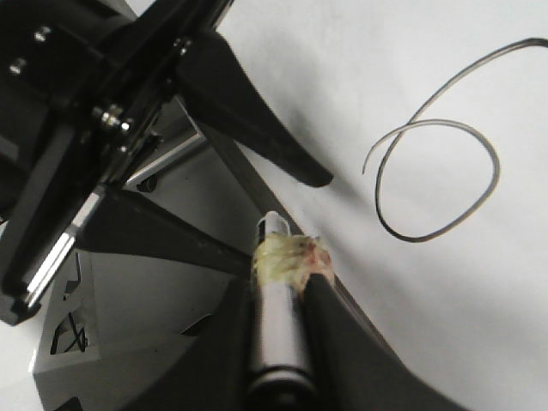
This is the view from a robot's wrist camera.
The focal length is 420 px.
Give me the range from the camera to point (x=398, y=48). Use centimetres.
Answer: 22.4
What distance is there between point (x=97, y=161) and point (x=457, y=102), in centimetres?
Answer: 16.5
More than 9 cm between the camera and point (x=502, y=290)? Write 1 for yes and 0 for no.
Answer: 1
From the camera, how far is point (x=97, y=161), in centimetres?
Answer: 15.7
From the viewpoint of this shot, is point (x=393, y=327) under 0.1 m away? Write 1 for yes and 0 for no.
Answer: 0
